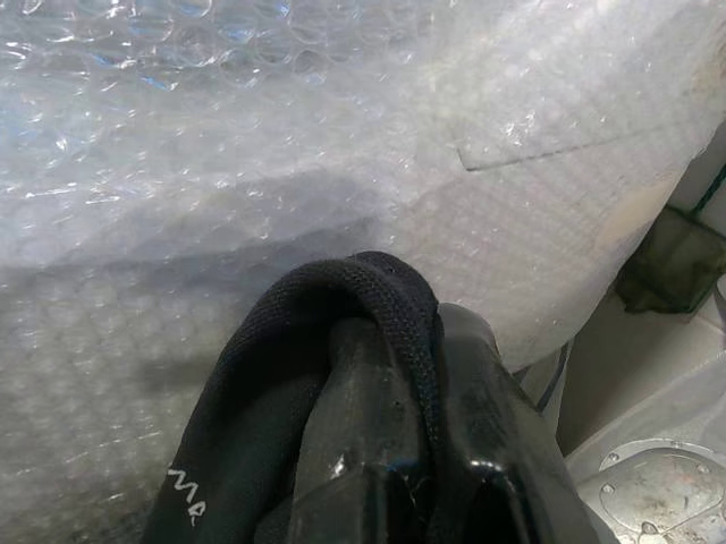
Of the surface at 686,154 and the surface at 150,450, the one in front from the camera's view is the surface at 150,450.
The picture puts the surface at 272,212 at a depth of 12.6 centimetres.
Between the surface at 187,99 and the surface at 693,17, the object deeper in the scene is the surface at 693,17.
The segment joining the surface at 168,382 and the surface at 187,99 has a length of 8.8 centimetres.
Relative to the camera, the surface at 148,56 sits at a depth of 9.5 centimetres.
In camera coordinates, the surface at 168,382 has a depth of 14.4 centimetres.
